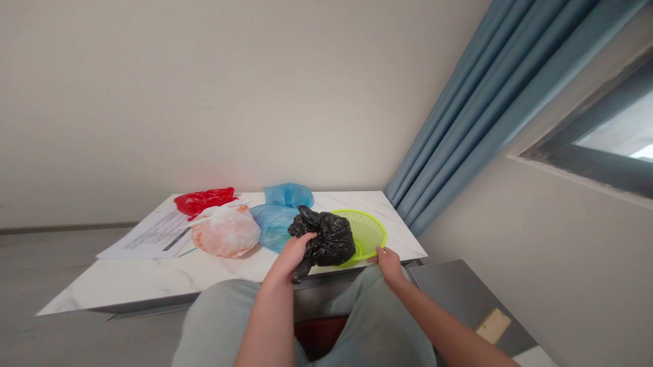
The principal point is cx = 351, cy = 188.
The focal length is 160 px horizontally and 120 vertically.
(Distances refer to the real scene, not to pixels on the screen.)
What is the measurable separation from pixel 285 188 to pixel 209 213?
14.35 inches

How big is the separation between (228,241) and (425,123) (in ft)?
3.291

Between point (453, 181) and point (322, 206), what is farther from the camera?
point (322, 206)

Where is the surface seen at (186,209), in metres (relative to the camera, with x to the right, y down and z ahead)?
(-0.710, 0.118, 0.690)

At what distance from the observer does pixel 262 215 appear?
0.660 meters

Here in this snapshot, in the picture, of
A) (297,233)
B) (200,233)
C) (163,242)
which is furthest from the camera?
(163,242)

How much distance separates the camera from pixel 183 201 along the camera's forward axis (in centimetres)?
67.9

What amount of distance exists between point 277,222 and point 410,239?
25.62 inches

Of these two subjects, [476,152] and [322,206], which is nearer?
[476,152]

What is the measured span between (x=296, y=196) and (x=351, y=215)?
344mm

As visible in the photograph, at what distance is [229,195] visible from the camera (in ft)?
2.656

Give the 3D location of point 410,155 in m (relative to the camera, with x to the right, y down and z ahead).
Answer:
(0.315, -0.232, 0.844)

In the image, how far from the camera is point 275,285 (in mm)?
266

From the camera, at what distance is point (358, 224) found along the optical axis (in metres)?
0.688

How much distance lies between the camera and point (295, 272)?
0.278 meters

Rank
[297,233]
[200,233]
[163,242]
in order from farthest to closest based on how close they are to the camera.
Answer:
[163,242], [200,233], [297,233]

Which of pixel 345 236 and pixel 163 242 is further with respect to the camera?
pixel 163 242

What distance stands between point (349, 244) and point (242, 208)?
0.492 metres

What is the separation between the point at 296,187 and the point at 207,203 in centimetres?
39.0

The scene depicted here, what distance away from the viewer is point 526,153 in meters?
0.585

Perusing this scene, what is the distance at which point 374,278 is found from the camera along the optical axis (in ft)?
1.812

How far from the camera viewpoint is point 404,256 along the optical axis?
74.7 cm

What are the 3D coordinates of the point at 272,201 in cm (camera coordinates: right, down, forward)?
(-39.6, 8.7, 80.7)
